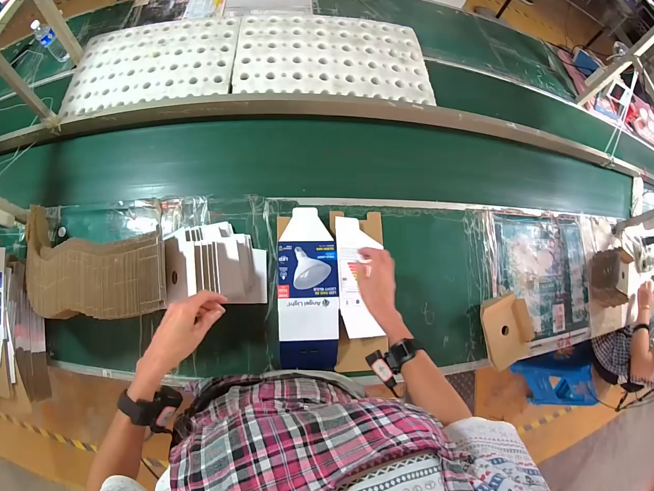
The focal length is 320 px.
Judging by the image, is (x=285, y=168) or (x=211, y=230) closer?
(x=211, y=230)

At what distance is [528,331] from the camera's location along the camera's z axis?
0.711 meters

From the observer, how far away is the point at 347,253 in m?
0.668

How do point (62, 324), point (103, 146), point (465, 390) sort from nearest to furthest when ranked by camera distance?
point (62, 324) < point (103, 146) < point (465, 390)

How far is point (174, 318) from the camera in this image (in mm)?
369

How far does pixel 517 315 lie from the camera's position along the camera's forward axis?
0.706 meters

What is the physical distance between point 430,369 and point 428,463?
260mm

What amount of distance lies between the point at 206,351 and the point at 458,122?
2.695ft

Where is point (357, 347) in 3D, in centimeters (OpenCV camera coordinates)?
(6.6, 21.6, 65.8)

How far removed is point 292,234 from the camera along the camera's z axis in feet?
2.134

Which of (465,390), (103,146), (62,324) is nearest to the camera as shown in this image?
(62,324)

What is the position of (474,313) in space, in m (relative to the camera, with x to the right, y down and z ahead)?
(0.362, 0.163, 0.718)

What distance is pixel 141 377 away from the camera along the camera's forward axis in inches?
12.69

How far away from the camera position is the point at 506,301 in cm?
70.5

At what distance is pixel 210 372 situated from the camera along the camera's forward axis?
2.014 feet

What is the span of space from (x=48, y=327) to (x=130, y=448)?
51.3 cm

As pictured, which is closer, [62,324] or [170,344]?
[170,344]

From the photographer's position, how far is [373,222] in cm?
72.7

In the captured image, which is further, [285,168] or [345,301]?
[285,168]

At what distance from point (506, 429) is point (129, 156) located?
90.9cm

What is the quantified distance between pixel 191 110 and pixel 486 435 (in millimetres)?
836

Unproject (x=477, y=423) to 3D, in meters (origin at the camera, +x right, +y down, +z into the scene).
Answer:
(0.196, 0.223, 0.332)

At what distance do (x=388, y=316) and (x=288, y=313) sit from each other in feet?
0.678
